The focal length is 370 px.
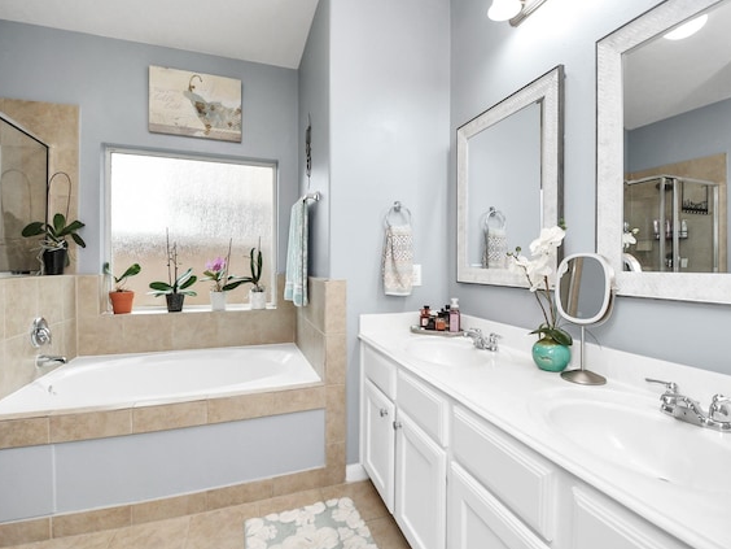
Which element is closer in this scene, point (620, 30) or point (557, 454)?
point (557, 454)

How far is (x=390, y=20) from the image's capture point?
6.71 feet

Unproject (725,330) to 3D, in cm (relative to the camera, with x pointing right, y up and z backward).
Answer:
(91, -14, -92)

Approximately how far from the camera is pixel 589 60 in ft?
4.22

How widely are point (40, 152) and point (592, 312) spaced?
317 centimetres

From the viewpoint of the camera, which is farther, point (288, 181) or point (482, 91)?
point (288, 181)

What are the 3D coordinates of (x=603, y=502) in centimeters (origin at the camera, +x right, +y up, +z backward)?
(41, -39, -63)

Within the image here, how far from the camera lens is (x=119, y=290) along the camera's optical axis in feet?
8.77

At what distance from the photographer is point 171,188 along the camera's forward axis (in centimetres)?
288

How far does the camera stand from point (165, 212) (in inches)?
113

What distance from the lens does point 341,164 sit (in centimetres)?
195

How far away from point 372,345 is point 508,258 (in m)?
0.76

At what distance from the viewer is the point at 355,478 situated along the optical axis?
202 centimetres

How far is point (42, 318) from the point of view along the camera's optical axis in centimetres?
215

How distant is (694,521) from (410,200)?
1.77 metres

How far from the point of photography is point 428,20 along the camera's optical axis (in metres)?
2.12

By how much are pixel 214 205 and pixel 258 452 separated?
75.4 inches

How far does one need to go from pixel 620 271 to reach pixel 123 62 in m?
3.23

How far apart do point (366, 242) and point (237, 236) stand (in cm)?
145

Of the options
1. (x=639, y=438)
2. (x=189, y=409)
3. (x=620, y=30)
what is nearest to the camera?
(x=639, y=438)

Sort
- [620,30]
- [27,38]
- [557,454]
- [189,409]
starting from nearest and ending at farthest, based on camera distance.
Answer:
[557,454], [620,30], [189,409], [27,38]

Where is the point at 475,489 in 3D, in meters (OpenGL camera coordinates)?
(0.30, -0.58, -0.99)

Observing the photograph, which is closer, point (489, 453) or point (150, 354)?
point (489, 453)
